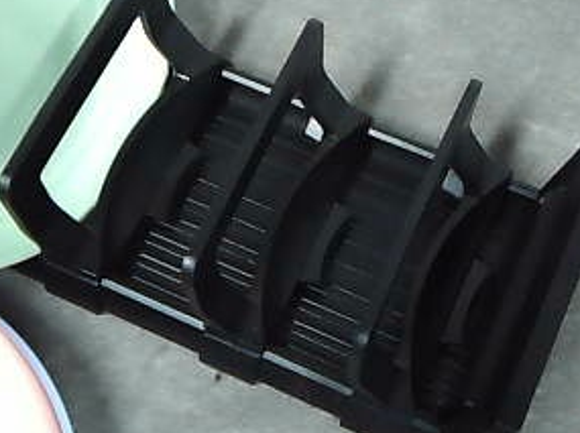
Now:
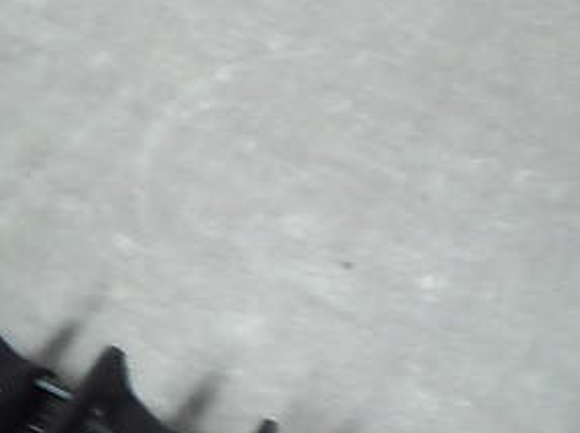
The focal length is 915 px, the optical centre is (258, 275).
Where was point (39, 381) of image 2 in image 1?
[225, 71]
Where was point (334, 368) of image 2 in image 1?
[503, 49]
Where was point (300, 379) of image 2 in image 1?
[469, 61]
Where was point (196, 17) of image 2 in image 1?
out of view
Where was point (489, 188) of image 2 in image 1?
out of view
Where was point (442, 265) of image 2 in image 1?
out of view
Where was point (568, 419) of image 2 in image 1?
out of view
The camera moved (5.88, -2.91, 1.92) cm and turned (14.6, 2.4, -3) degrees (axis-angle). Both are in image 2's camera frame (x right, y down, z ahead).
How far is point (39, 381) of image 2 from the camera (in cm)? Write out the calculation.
In image 1: (225, 71)
Lens distortion: small
With the camera's turn undone = (225, 71) rotated by (-14.6, -2.4, 3) degrees = (192, 305)
Parallax in x = 192 - 39 = 153 px
Pixels from centre = 192 - 258 = -66 px
Depth = (focal length × move right - pixels from centre × move ahead) / parallax = (915 × 5.88 - (-66) × 1.92) / 153 = (5380.2 - (-126.72)) / 153 = 5506.92 / 153 = 36.0 cm
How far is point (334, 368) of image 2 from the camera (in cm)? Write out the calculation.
In image 1: (503, 49)
Lens distortion: small
With the camera's turn undone = (503, 49) rotated by (-14.6, -2.4, 3) degrees = (461, 299)
Parallax in x = 461 - 334 = 127 px
Pixels from centre = 461 - 258 = 203 px
Depth = (focal length × move right - pixels from centre × move ahead) / parallax = (915 × 5.88 - 203 × 1.92) / 127 = (5380.2 - 389.76) / 127 = 4990.44 / 127 = 39.3 cm
